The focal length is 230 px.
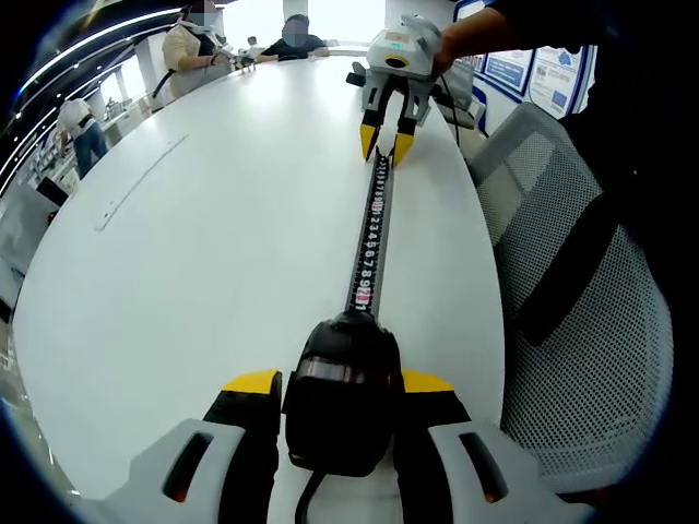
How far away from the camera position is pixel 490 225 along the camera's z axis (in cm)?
27.5

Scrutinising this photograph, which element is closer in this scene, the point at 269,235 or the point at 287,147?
the point at 269,235

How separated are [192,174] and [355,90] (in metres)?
0.502

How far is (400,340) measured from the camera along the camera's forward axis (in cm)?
17.2

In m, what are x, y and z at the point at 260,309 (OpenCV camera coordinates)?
(-0.071, 0.036, 0.182)

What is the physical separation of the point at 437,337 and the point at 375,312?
0.057m

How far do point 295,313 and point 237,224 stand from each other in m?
0.125

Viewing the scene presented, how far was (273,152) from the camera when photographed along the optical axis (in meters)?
0.313

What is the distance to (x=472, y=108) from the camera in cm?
182.8

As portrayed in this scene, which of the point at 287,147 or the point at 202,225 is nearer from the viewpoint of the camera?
the point at 202,225

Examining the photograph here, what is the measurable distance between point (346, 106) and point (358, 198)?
33.1 cm

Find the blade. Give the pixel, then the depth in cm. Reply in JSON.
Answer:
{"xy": [370, 234], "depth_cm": 22.0}

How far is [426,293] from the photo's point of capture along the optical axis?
0.195 meters

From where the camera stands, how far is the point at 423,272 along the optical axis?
20.6 centimetres

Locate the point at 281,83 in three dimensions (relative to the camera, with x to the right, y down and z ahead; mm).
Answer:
(-223, -630, 591)

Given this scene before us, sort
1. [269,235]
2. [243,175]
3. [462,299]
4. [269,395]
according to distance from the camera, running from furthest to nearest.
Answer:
1. [243,175]
2. [269,235]
3. [462,299]
4. [269,395]

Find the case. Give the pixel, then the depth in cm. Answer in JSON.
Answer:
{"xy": [344, 386], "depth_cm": 7.2}

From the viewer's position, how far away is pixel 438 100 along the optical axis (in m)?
0.251

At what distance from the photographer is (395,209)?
9.78 inches
